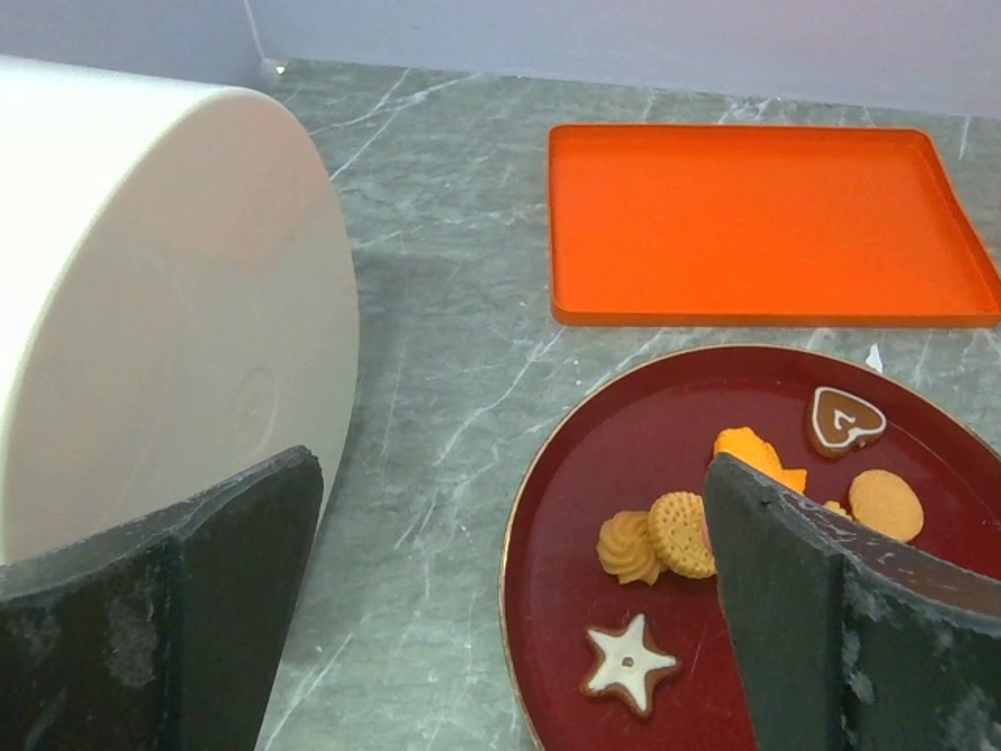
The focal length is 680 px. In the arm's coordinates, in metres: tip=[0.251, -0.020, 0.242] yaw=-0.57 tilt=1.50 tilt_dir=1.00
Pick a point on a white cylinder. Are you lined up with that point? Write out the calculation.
White cylinder: at (118, 319)
Where the gripper would land, going straight down: (509, 665)
Gap right in the image: about -0.109 m
Gap up in the image: about 0.046 m
Image right, in the arm's axes = (cos(yaw), sin(yaw)) = (cos(-0.57), sin(-0.57)) = (0.842, -0.540)
Image up, in the arm's axes = (-sin(yaw), cos(yaw)) = (0.540, 0.842)
Move = gap right * image right + gap up * image up = -0.109 * (0.842, -0.540) + 0.046 * (0.540, 0.842) = (-0.067, 0.098) m
Goal = tip + move = (0.251, -0.020) + (-0.067, 0.098) = (0.184, 0.078) m
Length of the move = sqrt((-0.067)^2 + 0.098^2) = 0.119 m
Lined up (within 0.02 m)? 0.119 >= 0.02, so no
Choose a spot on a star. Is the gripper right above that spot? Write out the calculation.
Star: at (634, 665)
Where the gripper would land, going straight down: (509, 665)
Gap right in the image: about 0.061 m
Gap up in the image: about 0.003 m
Image right, in the arm's axes = (cos(yaw), sin(yaw)) = (cos(-0.57), sin(-0.57)) = (0.842, -0.540)
Image up, in the arm's axes = (-sin(yaw), cos(yaw)) = (0.540, 0.842)
Move = gap right * image right + gap up * image up = 0.061 * (0.842, -0.540) + 0.003 * (0.540, 0.842) = (0.053, -0.030) m
Goal = tip + move = (0.251, -0.020) + (0.053, -0.030) = (0.304, -0.050) m
Length of the move = sqrt(0.053^2 + (-0.030)^2) = 0.061 m
Lined up (within 0.02 m)? 0.061 >= 0.02, so no
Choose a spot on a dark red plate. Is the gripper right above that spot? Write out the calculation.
Dark red plate: at (624, 452)
Where the gripper would land, going straight down: (509, 665)
Gap right in the image: about 0.065 m
Gap up in the image: about 0.127 m
Image right, in the arm's axes = (cos(yaw), sin(yaw)) = (cos(-0.57), sin(-0.57)) = (0.842, -0.540)
Image up, in the arm's axes = (-sin(yaw), cos(yaw)) = (0.540, 0.842)
Move = gap right * image right + gap up * image up = 0.065 * (0.842, -0.540) + 0.127 * (0.540, 0.842) = (0.123, 0.072) m
Goal = tip + move = (0.251, -0.020) + (0.123, 0.072) = (0.374, 0.052) m
Length of the move = sqrt(0.123^2 + 0.072^2) = 0.143 m
Lined up (within 0.02 m)? 0.143 >= 0.02, so no
